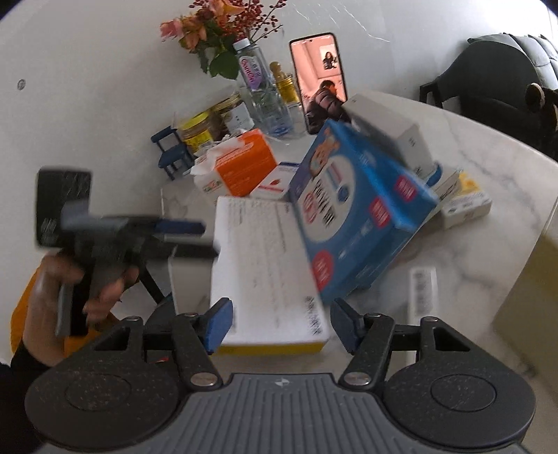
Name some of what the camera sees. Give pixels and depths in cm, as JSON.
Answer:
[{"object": "blue cartoon-printed box", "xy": [352, 217], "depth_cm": 21.1}, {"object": "yellow carton", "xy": [464, 202], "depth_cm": 23.3}, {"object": "white box", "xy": [387, 132], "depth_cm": 22.0}]

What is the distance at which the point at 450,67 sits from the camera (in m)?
0.708

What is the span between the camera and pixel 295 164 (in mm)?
381

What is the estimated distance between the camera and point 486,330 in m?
0.164

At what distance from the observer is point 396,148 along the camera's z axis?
0.718 feet

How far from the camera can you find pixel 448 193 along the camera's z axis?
228 millimetres

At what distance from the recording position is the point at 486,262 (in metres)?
0.202

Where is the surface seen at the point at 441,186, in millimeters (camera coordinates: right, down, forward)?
(162, -57, 223)

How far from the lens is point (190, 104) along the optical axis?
551 millimetres

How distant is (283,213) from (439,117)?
377 millimetres

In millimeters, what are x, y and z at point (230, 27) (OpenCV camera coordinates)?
(-100, -419, 373)

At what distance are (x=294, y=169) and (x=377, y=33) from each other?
69.8 centimetres

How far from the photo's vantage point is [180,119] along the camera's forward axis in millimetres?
516

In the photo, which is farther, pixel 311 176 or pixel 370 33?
pixel 370 33

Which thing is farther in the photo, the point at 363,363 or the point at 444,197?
the point at 444,197

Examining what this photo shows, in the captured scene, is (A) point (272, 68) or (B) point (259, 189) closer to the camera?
(B) point (259, 189)

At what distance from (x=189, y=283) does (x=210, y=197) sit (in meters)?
0.149

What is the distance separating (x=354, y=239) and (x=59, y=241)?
25.6 centimetres
